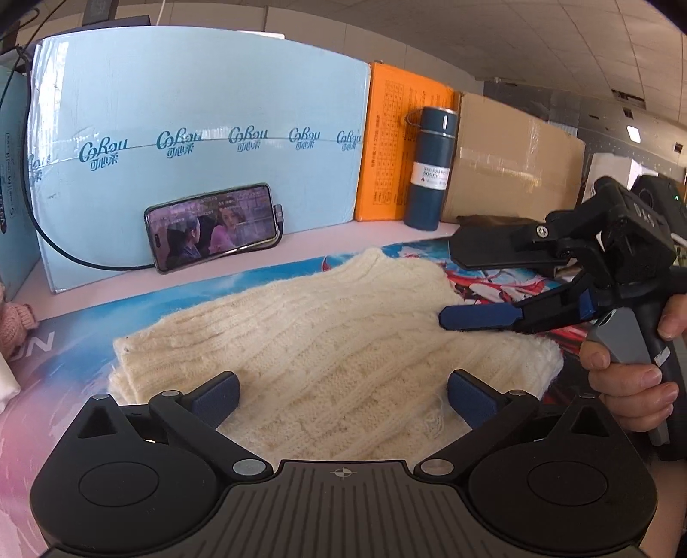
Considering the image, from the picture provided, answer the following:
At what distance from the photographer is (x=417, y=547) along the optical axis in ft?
0.127

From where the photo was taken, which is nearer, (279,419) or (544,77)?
(279,419)

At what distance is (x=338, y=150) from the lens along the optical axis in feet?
1.487

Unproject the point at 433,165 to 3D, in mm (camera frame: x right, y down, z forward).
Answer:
(152, -224, 502)

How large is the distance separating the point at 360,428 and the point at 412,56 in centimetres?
550.2

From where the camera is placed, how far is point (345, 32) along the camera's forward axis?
3303 mm

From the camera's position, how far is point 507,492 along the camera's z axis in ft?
0.160

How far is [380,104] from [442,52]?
5085 millimetres

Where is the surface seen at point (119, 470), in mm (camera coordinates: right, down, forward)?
(-49, 38, 49)

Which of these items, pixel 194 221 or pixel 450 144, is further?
pixel 450 144

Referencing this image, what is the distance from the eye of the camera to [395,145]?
52.1cm

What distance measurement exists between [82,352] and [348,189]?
1.449 feet

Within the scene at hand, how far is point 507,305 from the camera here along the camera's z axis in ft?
0.665

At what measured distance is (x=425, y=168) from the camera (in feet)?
1.668

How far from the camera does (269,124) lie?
35.5cm

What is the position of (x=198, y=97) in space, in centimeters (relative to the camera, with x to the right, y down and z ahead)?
(-16.1, -21.8, 27.6)

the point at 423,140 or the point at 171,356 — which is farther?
the point at 423,140

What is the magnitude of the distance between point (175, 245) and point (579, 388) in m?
0.421

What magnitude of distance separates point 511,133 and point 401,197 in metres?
0.295

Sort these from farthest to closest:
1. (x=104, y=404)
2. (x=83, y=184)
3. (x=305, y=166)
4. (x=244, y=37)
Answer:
(x=305, y=166), (x=244, y=37), (x=83, y=184), (x=104, y=404)

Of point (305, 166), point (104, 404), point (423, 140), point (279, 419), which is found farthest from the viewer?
point (423, 140)

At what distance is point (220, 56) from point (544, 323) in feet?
1.335

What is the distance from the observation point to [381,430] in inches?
5.01
